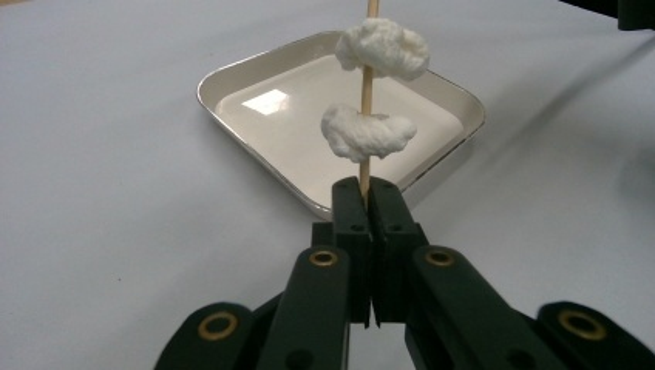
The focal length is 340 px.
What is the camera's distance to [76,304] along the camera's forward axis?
139 mm

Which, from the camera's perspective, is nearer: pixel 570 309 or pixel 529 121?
pixel 570 309

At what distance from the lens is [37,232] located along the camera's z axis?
0.521ft

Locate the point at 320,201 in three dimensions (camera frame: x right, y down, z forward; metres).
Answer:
(-0.004, 0.009, 0.182)

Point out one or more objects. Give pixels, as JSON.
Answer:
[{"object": "skewer", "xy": [366, 100]}]

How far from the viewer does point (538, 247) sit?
6.95 inches

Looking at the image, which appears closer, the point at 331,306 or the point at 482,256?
the point at 331,306

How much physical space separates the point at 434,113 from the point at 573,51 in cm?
21.0

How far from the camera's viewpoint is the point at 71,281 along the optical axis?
5.71 inches

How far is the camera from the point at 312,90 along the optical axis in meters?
0.249

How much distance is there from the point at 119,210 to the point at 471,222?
0.610 ft

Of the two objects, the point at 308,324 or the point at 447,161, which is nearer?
the point at 308,324

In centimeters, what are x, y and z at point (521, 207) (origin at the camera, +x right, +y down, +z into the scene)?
(11.3, 1.3, 19.4)

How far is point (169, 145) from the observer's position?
203mm

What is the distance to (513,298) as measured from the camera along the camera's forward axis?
15.6cm

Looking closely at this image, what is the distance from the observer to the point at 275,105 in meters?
0.233

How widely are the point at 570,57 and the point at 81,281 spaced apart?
42.2cm

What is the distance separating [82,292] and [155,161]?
0.079 meters
